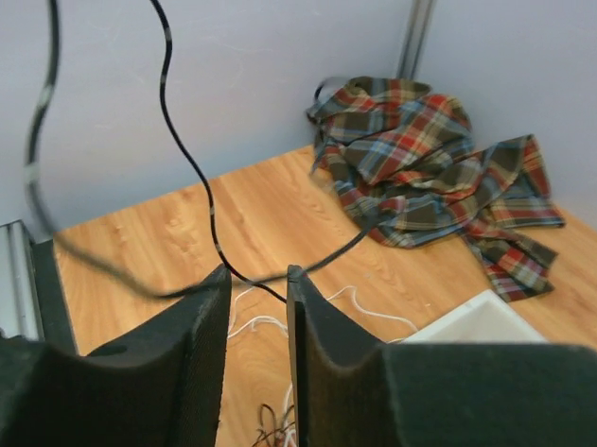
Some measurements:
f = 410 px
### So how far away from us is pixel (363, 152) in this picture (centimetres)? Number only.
64.7

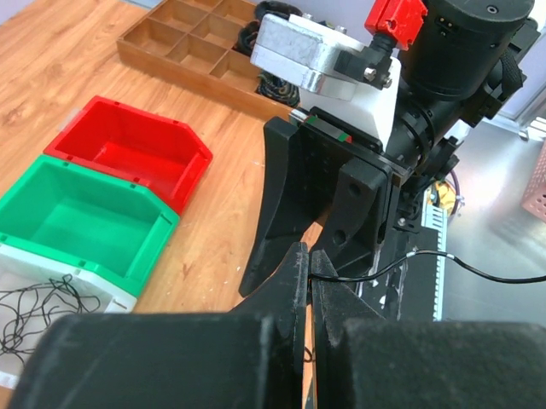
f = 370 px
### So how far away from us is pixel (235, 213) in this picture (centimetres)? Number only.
57.4

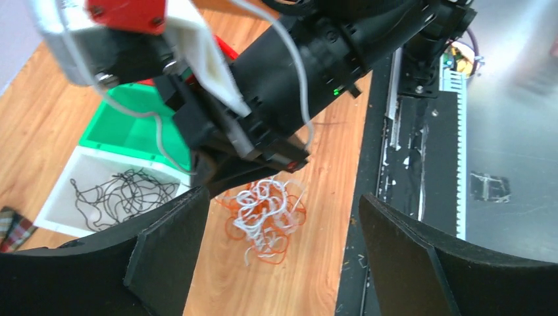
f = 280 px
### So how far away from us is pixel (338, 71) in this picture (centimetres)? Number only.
14.6

